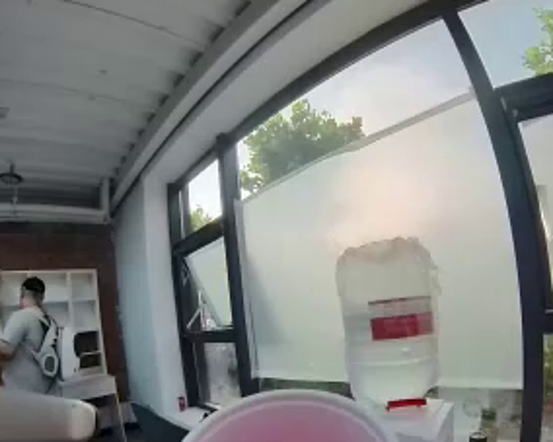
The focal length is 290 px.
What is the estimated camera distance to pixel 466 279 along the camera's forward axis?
107.4cm

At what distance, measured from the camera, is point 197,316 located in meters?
2.650

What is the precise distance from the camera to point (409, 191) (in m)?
1.338

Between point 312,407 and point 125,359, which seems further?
point 125,359

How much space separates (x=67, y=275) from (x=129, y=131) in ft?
5.535

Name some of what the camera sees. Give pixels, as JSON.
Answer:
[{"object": "water dispenser", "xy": [398, 353]}]

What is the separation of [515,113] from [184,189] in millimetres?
2743

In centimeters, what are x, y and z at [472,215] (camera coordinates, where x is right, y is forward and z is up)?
(79.4, 111.4, 6.9)

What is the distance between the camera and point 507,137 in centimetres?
99.2

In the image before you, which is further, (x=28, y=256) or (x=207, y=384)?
(x=28, y=256)

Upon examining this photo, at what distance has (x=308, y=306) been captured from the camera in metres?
1.650

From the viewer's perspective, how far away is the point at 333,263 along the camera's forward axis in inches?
62.02

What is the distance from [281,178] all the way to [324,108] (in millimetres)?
504

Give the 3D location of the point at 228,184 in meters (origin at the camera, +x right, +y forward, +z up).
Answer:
(-0.358, 2.311, 0.286)

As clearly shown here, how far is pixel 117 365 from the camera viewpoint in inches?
116.57

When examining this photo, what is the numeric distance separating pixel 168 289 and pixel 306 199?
5.652ft

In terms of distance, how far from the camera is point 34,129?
220.2 centimetres

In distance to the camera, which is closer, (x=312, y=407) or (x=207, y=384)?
(x=312, y=407)
